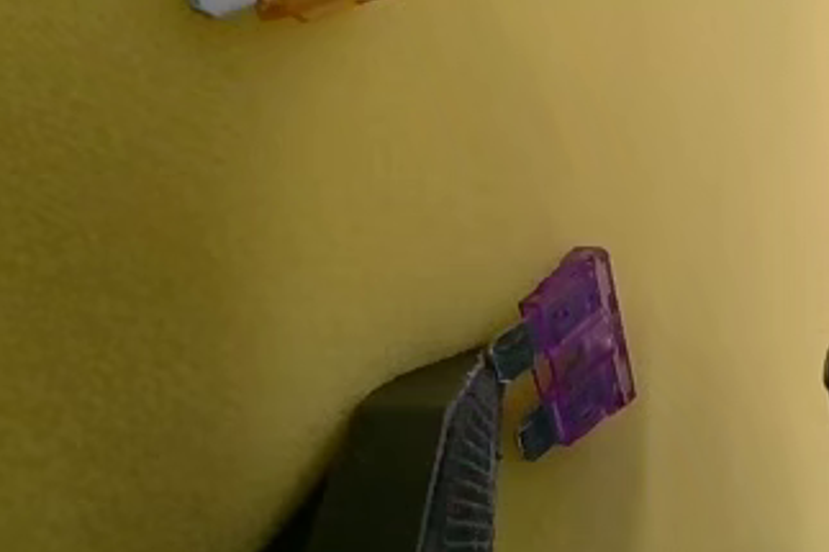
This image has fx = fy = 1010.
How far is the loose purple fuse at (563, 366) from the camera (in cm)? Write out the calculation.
Physical span ~ 1.6 cm
Opposite edges: (544, 277), (579, 435)
Span in pixels = sqrt((579 - 544)**2 + (435 - 277)**2) = 162 px
Distance from the camera = focal length * physical span / span in pixels = 1010 * 1.6 / 162 = 10.0 cm
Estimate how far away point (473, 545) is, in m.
0.076
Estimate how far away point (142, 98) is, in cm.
6.2
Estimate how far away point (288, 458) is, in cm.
7.0
